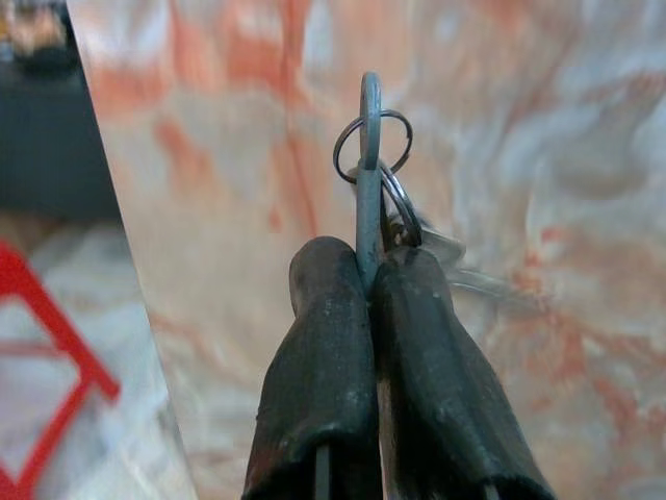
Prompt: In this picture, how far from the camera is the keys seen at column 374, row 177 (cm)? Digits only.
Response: 9.3

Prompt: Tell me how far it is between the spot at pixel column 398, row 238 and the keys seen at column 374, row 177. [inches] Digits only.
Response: 0.6

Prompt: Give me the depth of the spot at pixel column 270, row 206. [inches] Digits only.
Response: 10.7

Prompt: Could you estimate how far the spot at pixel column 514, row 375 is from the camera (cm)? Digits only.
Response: 36.4

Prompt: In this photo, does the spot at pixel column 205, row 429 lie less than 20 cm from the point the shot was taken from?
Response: nope

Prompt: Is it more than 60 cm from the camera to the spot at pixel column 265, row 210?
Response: nope

